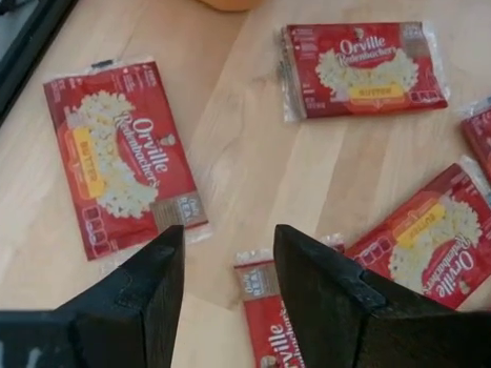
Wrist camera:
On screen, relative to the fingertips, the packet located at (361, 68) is higher.
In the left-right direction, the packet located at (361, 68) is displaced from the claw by 150 mm right.
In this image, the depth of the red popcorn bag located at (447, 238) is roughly 320 mm.
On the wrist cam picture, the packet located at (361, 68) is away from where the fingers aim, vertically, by 46 mm up.
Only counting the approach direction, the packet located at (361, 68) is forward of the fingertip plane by 274 mm.
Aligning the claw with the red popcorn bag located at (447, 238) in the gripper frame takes 219 mm right and 104 mm down.
